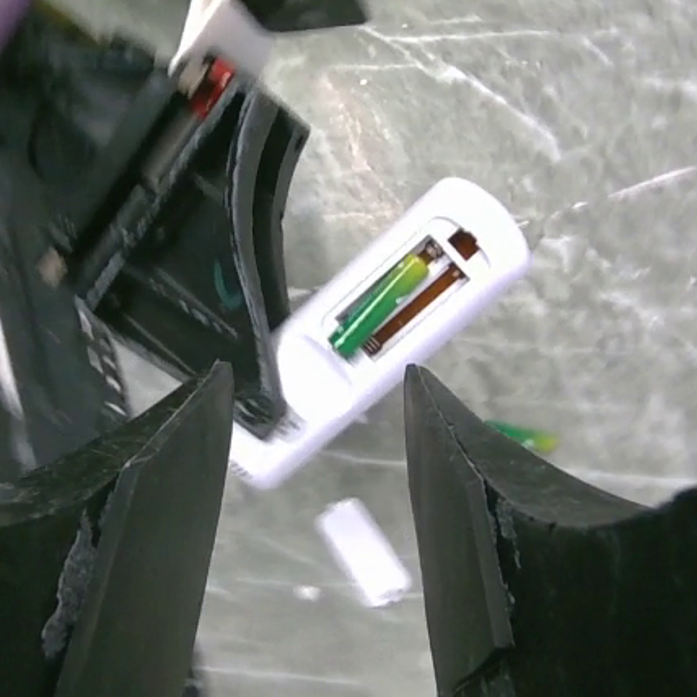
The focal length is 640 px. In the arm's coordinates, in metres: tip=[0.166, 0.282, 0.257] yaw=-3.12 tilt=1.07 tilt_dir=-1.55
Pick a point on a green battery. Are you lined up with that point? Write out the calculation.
Green battery: pixel (399, 282)
Going straight down, the gripper lands at: (324, 399)
Gap right in the picture ≈ 0.026 m
Gap up in the picture ≈ 0.039 m
Picture right, in the arm's axes = (cos(yaw), sin(yaw)) = (cos(-3.12), sin(-3.12)) = (-1.000, -0.022)
Picture up, in the arm's axes = (-sin(yaw), cos(yaw)) = (0.022, -1.000)
Move = gap right × picture right + gap up × picture up = 0.026 × (-1.000, -0.022) + 0.039 × (0.022, -1.000) = (-0.025, -0.040) m
Target = tip + move = (0.166, 0.282) + (-0.025, -0.040) = (0.141, 0.242) m
Distance to move = √((-0.025)² + (-0.040)²) = 0.047 m
Lined up (within 0.02 m)? 0.047 ≥ 0.02, so no
